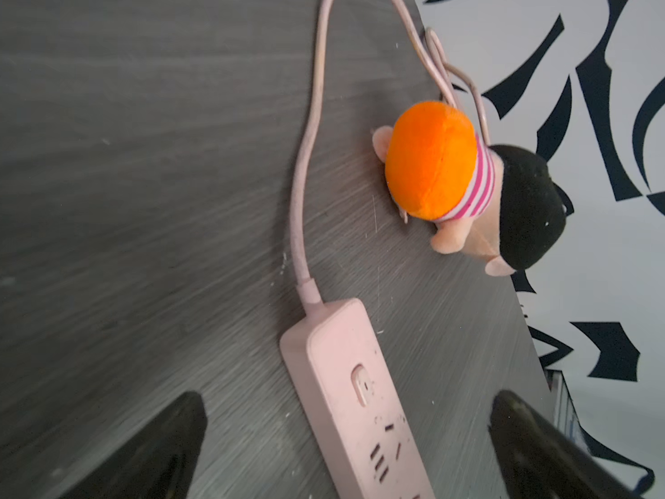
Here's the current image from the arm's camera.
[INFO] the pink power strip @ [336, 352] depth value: 14.6 cm
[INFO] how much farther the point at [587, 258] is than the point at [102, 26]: 27.2 cm
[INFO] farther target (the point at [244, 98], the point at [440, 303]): the point at [440, 303]
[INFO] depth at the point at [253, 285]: 15.5 cm
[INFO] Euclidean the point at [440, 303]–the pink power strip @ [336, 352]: 17.3 cm
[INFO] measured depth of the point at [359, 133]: 24.3 cm
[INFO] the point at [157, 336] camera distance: 12.5 cm
